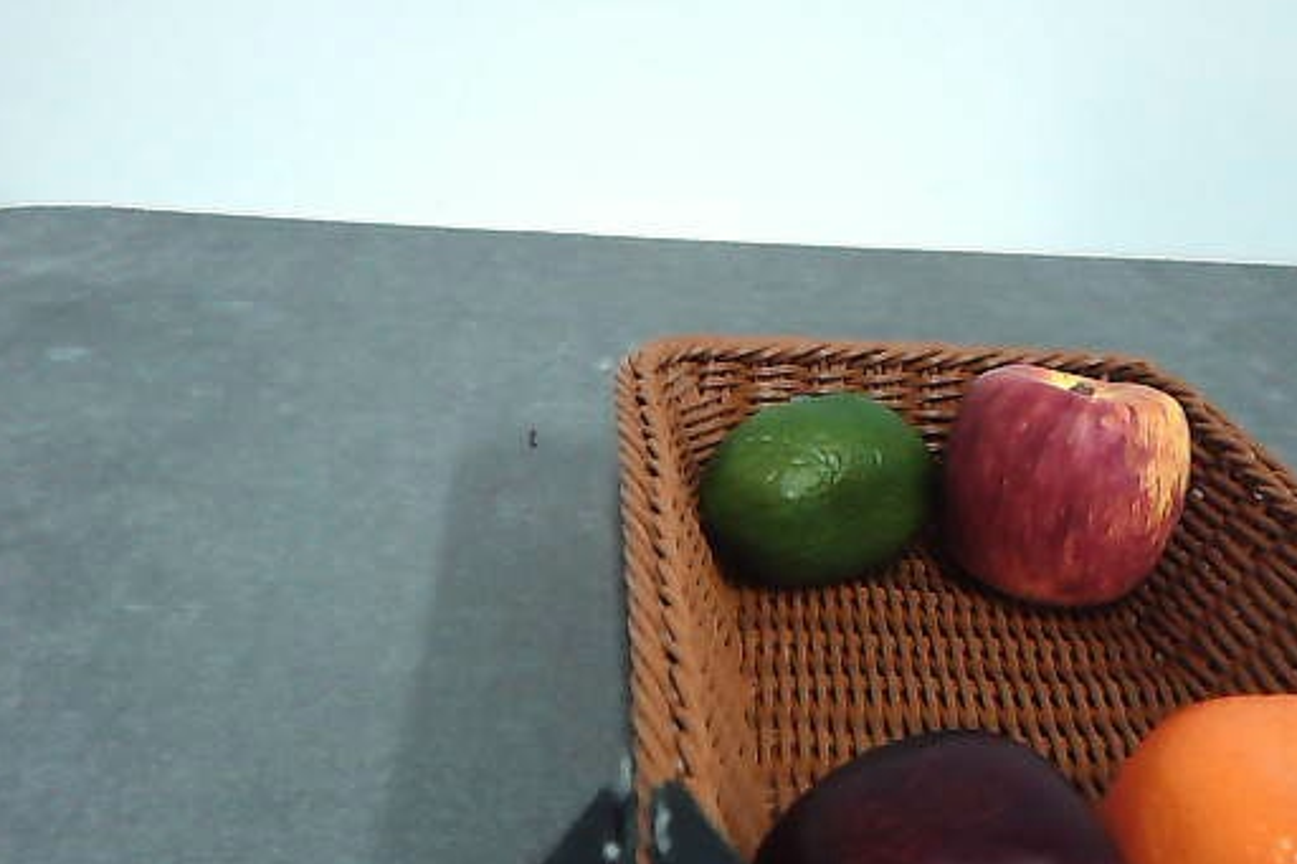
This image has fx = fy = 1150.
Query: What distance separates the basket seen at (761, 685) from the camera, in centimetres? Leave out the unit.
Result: 32.4
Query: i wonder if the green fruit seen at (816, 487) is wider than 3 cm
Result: Yes
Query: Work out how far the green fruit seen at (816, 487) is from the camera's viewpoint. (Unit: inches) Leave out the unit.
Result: 13.2
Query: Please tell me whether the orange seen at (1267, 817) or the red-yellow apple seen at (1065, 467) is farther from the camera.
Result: red-yellow apple
